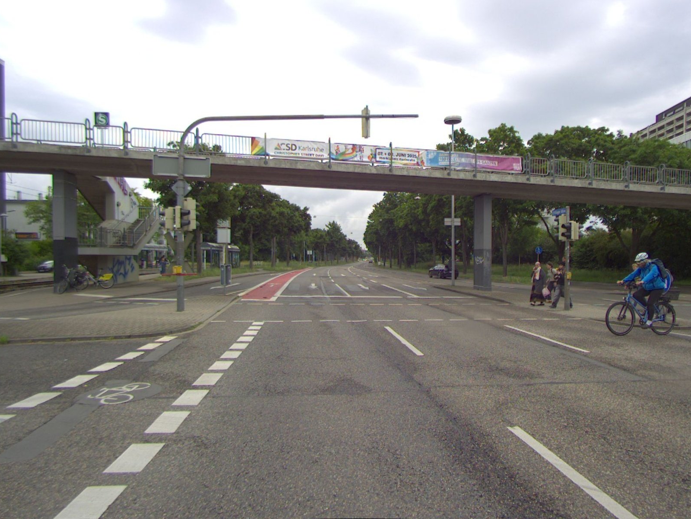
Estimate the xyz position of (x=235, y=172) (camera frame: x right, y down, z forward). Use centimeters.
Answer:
(-505, -385, 1985)

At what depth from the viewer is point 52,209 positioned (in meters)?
19.0

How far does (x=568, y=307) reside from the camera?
13.5 metres

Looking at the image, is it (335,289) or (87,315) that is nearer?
(87,315)

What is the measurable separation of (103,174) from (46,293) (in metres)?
8.67

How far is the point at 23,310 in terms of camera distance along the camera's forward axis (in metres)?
12.1

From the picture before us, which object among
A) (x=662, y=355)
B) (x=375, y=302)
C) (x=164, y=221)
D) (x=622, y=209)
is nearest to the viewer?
(x=662, y=355)

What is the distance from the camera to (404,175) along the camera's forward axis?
20579mm

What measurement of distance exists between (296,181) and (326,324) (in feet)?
42.3

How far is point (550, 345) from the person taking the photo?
7.41m

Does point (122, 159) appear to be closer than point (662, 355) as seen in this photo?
No

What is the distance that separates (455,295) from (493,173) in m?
6.58

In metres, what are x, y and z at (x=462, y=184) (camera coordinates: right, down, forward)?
(5.97, -3.64, 21.37)

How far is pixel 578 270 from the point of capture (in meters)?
42.0

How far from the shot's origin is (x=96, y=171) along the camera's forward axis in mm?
20188

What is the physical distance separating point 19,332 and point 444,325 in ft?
27.7

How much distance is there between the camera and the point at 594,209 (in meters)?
30.1

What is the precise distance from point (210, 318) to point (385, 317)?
13.8 ft

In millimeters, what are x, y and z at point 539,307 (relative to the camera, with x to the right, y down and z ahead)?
(6358, 1498, 13648)

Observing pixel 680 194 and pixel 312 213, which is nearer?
pixel 680 194

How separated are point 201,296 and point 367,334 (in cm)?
821

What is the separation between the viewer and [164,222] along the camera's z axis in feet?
39.7

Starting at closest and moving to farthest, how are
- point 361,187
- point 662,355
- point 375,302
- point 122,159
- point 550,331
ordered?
point 662,355 → point 550,331 → point 375,302 → point 122,159 → point 361,187
